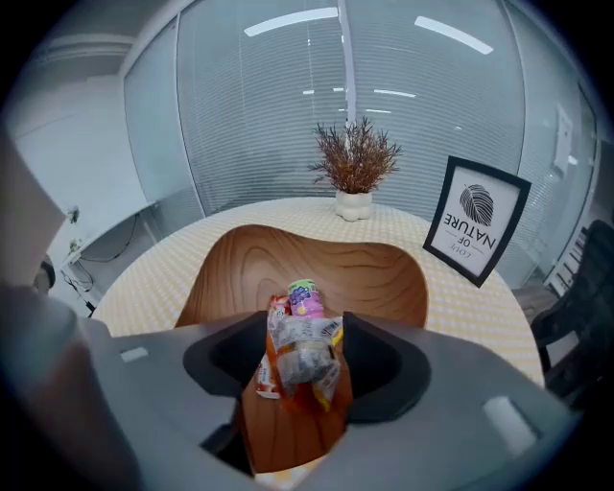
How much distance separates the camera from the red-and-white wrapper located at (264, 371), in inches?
Estimated at 4.1 in.
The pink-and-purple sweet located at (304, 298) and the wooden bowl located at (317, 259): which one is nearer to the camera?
The pink-and-purple sweet is nearer the lens.
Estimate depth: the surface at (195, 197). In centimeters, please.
It's roughly 95.3 cm from the lens.
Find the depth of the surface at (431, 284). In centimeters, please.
The surface at (431, 284) sits about 19.8 cm away.
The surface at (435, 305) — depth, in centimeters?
It's 16.6 cm away.
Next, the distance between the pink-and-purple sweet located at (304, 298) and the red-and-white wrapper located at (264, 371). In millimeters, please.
Around 85 mm.
